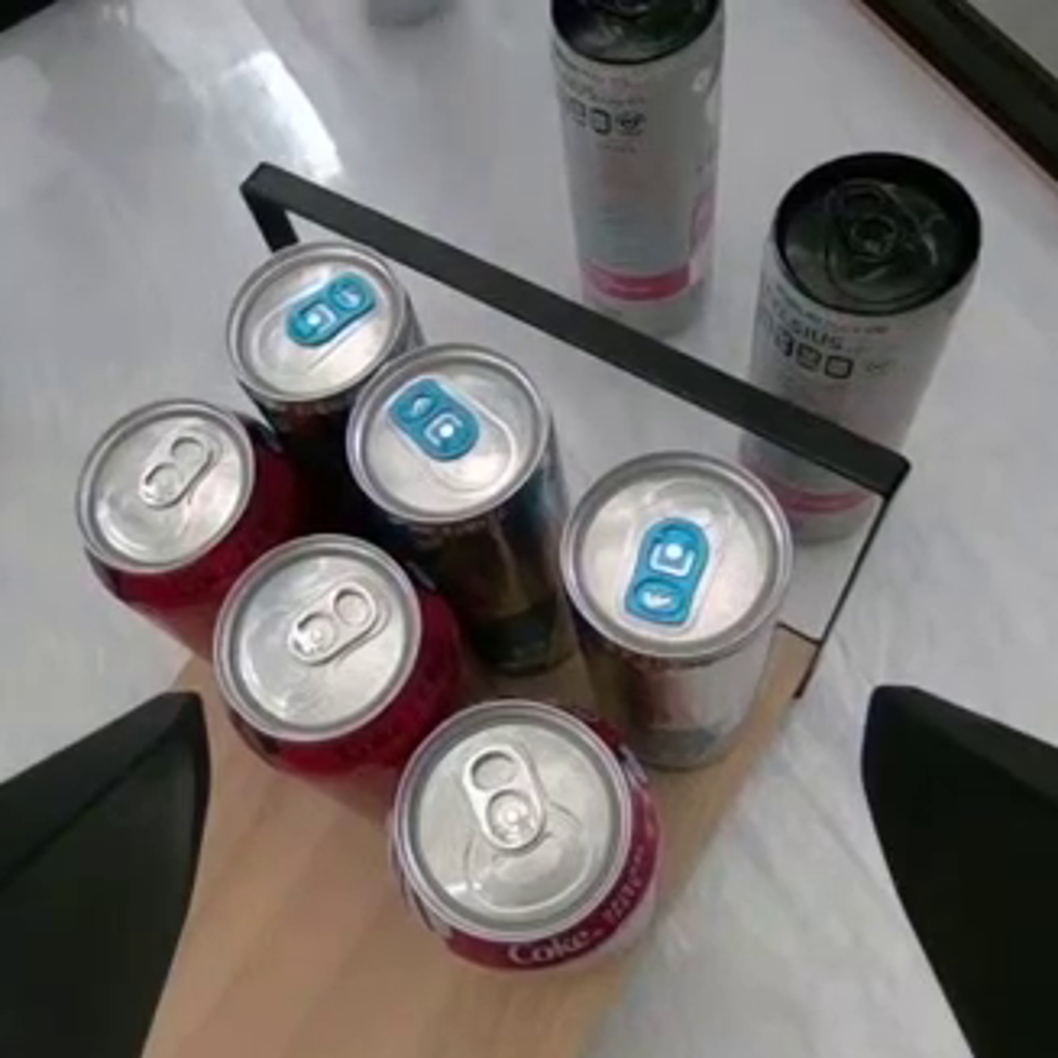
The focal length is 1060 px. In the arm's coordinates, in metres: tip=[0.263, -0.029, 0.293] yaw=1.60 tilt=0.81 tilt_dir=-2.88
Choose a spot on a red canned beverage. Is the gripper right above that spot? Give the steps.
Red canned beverage: pixel (522, 820)
Going straight down, the gripper lands at: (637, 923)
Gap right in the image ≈ -0.022 m
Gap up in the image ≈ 0.021 m
Image right, in the arm's axes = (cos(yaw), sin(yaw)) = (cos(1.60), sin(1.60)) = (-0.029, 1.000)
Image up, in the arm's axes = (-sin(yaw), cos(yaw)) = (-1.000, -0.029)
Move = gap right × image right + gap up × image up = -0.022 × (-0.029, 1.000) + 0.021 × (-1.000, -0.029) = (-0.020, -0.023) m
Target = tip + move = (0.263, -0.029) + (-0.020, -0.023) = (0.243, -0.052) m
Length of the move = √((-0.020)² + (-0.023)²) = 0.030 m
Lined up (within 0.02 m)? 0.030 ≥ 0.02, so no
